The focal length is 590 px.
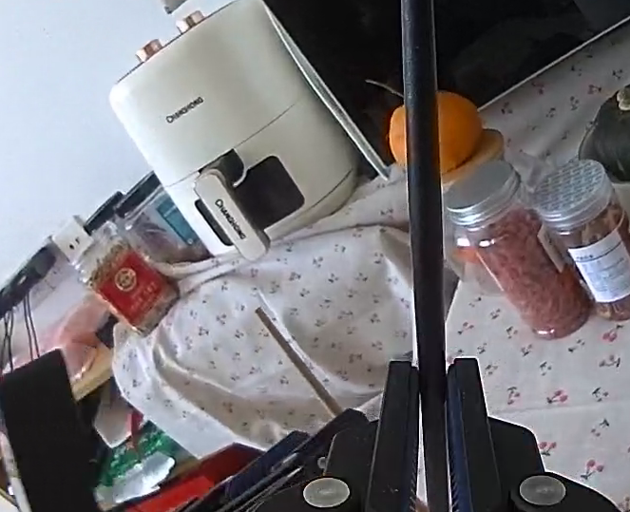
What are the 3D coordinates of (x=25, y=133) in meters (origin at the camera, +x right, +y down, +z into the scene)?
(-0.556, -0.217, 0.995)

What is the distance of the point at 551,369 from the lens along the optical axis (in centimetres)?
42.3

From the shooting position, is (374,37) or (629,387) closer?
(629,387)

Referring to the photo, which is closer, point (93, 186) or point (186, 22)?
point (186, 22)

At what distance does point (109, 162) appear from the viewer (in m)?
1.01

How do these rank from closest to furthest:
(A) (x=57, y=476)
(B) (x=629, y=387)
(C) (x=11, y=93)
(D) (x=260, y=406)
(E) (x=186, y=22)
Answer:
(A) (x=57, y=476) < (B) (x=629, y=387) < (E) (x=186, y=22) < (D) (x=260, y=406) < (C) (x=11, y=93)

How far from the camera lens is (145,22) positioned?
0.89 meters

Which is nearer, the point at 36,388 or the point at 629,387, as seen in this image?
the point at 36,388

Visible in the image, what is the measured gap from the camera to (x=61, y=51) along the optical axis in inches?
36.34

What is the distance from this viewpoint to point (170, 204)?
32.50 inches

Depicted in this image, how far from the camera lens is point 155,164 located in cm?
72.7

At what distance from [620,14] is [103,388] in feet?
3.42

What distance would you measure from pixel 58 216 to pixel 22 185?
97mm

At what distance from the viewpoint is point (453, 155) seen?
0.48 metres

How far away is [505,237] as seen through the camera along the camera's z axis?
401 millimetres

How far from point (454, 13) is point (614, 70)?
0.679 ft

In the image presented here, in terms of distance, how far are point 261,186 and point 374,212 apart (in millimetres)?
140

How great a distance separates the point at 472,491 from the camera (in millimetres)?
77

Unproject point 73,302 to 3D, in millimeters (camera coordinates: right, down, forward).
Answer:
(-482, 94, 1091)

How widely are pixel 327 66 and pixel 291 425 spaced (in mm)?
483

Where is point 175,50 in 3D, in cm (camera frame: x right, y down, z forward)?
(-16.9, -23.1, 63.8)

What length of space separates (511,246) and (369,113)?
252 mm

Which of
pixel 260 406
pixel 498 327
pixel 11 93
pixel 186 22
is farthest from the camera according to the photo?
pixel 11 93
